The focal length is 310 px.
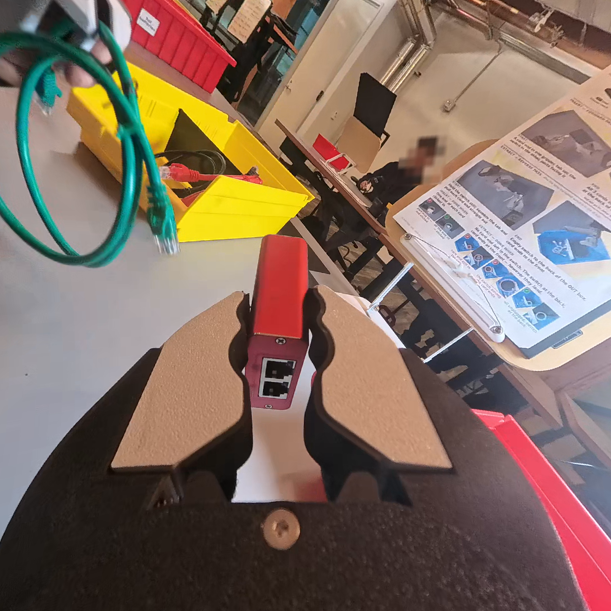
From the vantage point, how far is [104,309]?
0.754 feet

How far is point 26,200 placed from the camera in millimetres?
250

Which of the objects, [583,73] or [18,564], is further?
[583,73]

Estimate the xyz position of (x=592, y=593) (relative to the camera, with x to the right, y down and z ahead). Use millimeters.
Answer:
(291, 296, 329)

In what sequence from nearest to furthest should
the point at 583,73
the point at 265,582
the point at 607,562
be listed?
the point at 265,582 < the point at 607,562 < the point at 583,73

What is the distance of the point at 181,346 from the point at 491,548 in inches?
3.32

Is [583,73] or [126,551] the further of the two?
[583,73]

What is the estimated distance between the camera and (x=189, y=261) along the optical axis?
0.35 m

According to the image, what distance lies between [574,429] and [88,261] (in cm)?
180.2

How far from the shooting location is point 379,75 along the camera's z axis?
498.6 centimetres

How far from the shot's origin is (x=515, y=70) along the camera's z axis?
410.0 centimetres

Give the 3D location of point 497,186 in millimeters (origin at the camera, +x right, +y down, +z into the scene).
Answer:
(297, -185, 516)

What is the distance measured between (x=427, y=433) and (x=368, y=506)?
25 mm

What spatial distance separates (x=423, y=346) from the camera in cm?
250.9

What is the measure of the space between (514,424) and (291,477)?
0.32 metres

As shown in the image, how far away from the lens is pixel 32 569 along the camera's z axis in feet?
0.14

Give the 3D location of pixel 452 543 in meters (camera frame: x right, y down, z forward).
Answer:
(0.023, 0.037, 0.049)

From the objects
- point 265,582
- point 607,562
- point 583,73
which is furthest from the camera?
point 583,73

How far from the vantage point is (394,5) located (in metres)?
4.41

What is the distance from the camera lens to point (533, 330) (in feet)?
1.45

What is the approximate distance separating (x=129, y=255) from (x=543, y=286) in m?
0.53

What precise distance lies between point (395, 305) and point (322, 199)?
1427 millimetres

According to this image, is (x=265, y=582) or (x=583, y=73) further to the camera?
(x=583, y=73)
